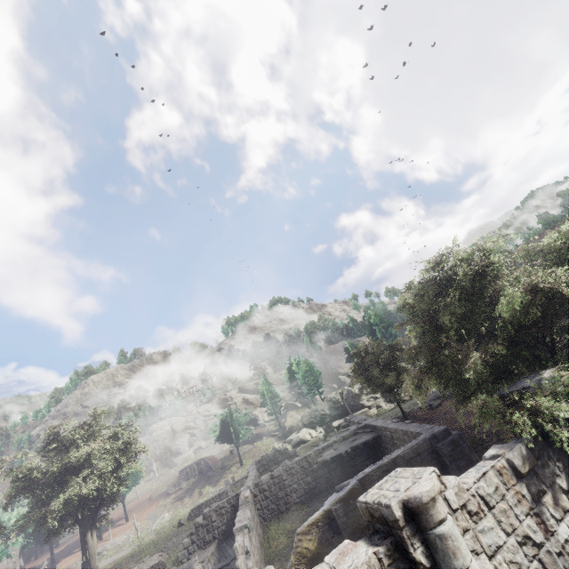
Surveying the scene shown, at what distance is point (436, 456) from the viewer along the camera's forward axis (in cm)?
1159

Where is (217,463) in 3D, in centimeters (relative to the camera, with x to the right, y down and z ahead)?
(-1168, 3117, 4950)

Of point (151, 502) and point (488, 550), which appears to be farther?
point (151, 502)

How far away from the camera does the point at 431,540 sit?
4.75 meters

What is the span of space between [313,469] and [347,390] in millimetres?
29321

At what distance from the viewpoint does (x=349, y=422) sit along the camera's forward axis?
24.8m

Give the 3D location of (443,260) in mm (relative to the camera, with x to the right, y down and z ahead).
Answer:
(5635, -868, 10102)

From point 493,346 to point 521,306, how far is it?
4.58 feet

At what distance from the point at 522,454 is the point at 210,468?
54668 millimetres

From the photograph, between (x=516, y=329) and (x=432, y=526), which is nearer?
(x=432, y=526)

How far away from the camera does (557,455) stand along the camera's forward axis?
21.7 ft

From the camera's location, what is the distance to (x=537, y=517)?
5770mm

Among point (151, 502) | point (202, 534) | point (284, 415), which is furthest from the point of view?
point (284, 415)

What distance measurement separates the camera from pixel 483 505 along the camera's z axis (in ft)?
18.5

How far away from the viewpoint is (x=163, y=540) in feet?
67.3

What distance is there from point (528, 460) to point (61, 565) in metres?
59.8

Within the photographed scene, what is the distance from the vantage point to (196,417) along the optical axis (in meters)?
78.2

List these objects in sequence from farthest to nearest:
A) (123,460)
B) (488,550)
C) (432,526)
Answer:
(123,460)
(488,550)
(432,526)

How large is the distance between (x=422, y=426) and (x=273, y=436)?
151 ft

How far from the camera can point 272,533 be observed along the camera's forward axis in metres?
16.2

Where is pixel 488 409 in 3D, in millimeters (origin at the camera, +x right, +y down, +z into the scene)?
(5382, 3295, 7504)

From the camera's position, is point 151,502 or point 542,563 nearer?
point 542,563

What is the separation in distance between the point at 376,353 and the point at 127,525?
156 ft
